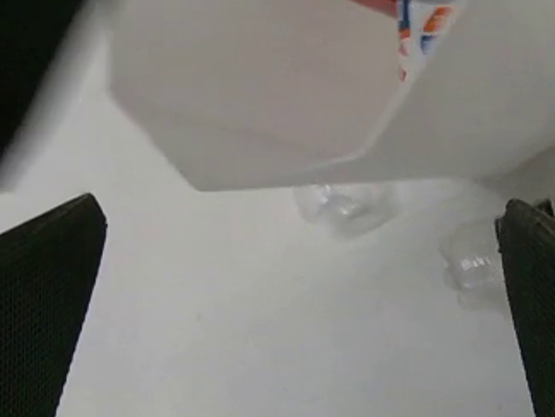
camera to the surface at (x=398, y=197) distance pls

559 millimeters

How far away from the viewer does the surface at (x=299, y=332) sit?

618 millimeters

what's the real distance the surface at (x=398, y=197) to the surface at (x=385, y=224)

26 millimeters

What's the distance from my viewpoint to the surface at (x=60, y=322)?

135 millimeters

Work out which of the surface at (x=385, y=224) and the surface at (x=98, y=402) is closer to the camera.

the surface at (x=385, y=224)

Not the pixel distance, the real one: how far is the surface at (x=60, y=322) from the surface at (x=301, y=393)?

504 millimeters

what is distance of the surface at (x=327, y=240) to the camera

602 millimeters

